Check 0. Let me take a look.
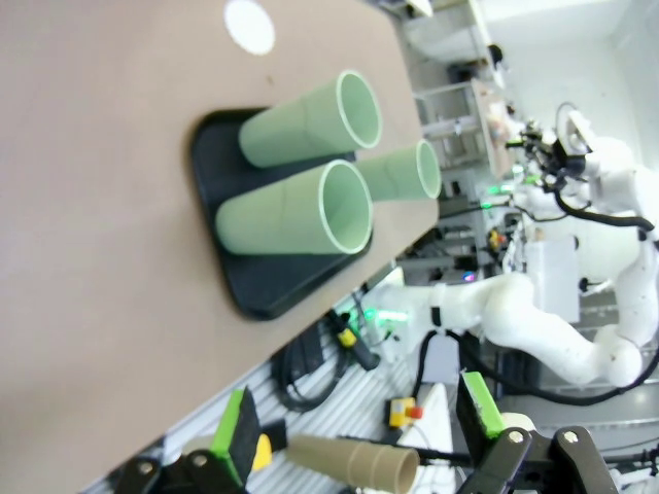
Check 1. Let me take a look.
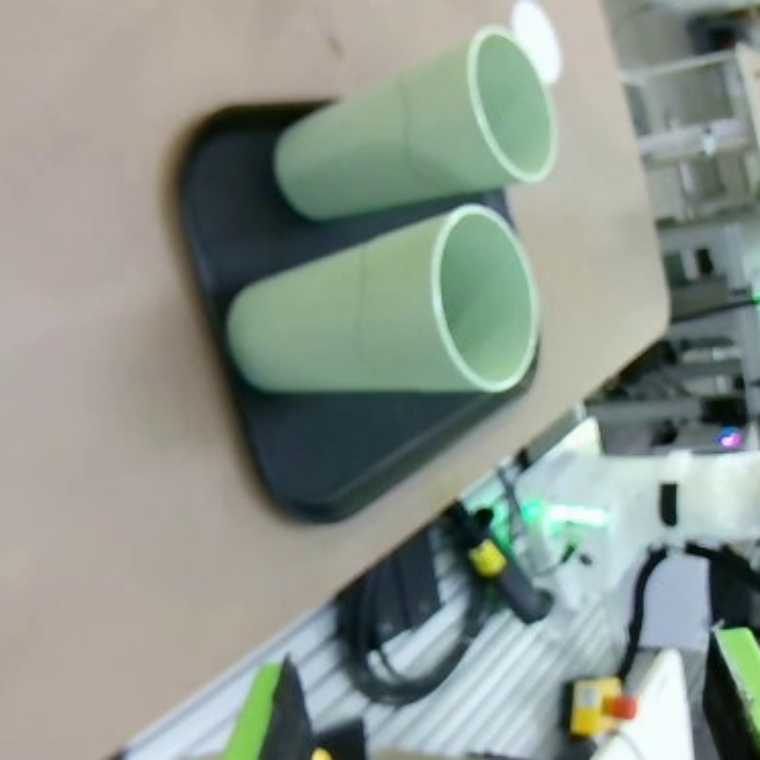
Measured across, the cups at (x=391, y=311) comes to 76 mm.
